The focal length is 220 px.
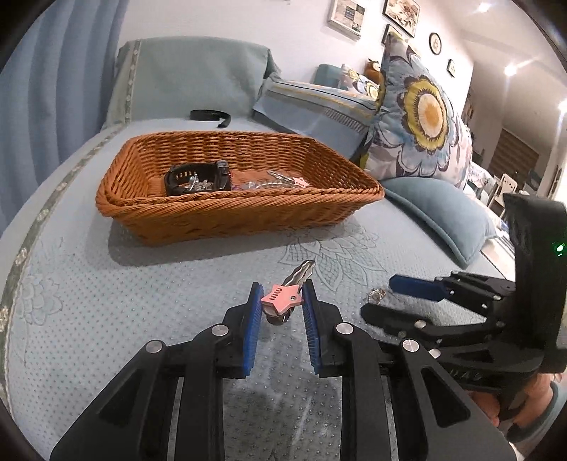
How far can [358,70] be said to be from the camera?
122.4 centimetres

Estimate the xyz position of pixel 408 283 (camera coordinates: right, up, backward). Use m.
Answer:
(0.113, -0.044, -0.170)

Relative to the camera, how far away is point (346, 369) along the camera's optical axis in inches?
2.47

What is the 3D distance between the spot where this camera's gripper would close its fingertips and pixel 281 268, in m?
0.058

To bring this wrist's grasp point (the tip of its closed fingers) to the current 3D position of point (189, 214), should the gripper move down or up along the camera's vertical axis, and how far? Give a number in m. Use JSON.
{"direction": "up", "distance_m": 0.049}

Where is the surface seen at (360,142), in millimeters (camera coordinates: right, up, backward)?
(190, 226, -479)

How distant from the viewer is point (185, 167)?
7.57 inches

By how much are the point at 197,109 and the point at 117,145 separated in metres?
0.576

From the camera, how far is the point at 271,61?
0.922m

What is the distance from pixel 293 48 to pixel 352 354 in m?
1.503

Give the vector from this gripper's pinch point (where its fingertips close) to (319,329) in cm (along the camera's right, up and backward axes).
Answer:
(1.5, -0.3, 5.1)

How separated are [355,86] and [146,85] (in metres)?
1.129

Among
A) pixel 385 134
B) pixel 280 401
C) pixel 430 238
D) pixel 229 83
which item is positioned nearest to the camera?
pixel 280 401

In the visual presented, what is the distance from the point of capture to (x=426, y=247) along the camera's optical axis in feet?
0.979

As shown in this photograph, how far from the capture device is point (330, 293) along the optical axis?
0.577ft

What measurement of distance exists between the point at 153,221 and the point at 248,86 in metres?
1.060

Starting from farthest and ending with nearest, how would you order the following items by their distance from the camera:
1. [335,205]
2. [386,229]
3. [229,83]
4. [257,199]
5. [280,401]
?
1. [229,83]
2. [386,229]
3. [335,205]
4. [257,199]
5. [280,401]

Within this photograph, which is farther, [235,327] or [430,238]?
[430,238]

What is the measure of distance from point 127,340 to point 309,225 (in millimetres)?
208

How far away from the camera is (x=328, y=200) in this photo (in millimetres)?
183

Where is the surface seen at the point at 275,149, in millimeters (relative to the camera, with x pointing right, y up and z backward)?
(-13, 132, -323)

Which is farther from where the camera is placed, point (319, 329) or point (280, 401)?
point (280, 401)

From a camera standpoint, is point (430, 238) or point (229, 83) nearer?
point (430, 238)

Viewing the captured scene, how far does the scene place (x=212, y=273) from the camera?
0.548 feet

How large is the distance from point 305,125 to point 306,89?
0.638 ft

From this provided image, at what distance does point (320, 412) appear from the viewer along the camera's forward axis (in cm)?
9.7

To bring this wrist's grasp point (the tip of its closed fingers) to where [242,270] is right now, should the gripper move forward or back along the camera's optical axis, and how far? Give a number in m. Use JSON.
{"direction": "forward", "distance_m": 0.047}
